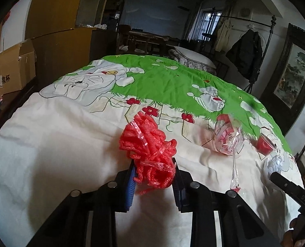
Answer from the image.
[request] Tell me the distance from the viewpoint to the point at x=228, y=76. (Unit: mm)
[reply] About 1806 mm
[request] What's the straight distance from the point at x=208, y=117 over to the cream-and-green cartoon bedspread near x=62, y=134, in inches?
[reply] About 10.0 in
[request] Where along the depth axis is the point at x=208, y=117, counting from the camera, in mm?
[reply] About 237 mm
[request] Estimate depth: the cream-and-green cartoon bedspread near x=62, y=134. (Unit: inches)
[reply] About 5.1 in
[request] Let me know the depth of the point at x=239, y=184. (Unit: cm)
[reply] About 12.6 cm
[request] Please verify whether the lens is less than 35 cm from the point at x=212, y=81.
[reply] No
